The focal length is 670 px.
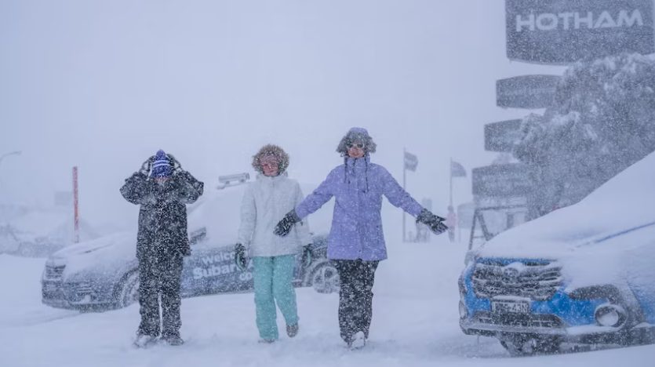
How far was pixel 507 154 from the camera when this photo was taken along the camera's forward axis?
55500mm

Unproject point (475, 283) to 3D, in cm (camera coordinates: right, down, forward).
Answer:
(116, 79, 525)

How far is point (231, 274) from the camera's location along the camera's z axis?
8.39 metres

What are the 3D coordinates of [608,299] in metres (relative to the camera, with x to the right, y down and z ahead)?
(1.90, 0.78, 4.51)

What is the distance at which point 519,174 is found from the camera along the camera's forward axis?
802 inches

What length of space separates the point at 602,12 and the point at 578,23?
0.75 metres

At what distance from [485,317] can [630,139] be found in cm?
1558

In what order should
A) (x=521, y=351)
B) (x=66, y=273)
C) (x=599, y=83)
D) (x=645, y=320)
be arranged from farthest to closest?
(x=599, y=83) → (x=66, y=273) → (x=521, y=351) → (x=645, y=320)

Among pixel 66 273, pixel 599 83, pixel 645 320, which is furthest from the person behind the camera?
pixel 599 83

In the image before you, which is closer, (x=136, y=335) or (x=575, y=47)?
(x=136, y=335)

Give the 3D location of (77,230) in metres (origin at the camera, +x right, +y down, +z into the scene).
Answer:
(-4.24, 0.79, 11.32)

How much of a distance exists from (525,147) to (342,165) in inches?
614

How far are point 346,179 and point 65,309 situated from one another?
16.4 feet

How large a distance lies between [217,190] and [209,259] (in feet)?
4.61

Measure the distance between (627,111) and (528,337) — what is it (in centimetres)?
1540

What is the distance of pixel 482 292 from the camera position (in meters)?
5.15

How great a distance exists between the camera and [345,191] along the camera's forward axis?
555 centimetres

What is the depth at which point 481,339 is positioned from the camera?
20.1 ft

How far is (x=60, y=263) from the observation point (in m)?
8.53

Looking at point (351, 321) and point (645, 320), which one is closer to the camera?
point (645, 320)

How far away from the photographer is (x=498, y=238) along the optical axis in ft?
18.4

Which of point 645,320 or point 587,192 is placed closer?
point 645,320

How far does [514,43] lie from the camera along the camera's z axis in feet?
68.1
